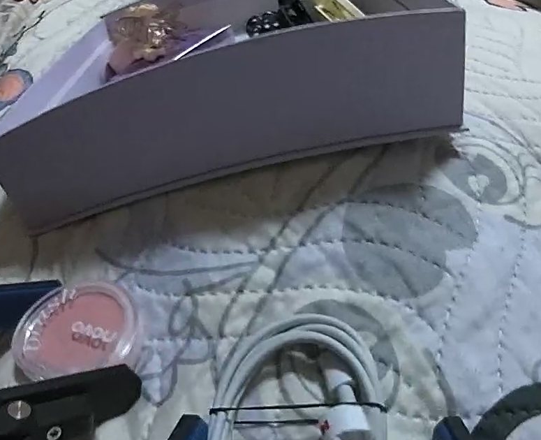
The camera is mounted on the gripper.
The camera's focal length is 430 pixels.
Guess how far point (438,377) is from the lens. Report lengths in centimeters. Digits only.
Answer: 11.4
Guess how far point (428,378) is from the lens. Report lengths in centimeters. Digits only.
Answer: 11.4
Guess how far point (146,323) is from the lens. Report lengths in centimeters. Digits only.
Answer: 15.0
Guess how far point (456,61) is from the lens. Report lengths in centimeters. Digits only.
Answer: 15.7
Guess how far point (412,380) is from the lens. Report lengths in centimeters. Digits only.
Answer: 11.5
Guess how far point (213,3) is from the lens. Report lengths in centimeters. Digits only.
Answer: 33.4
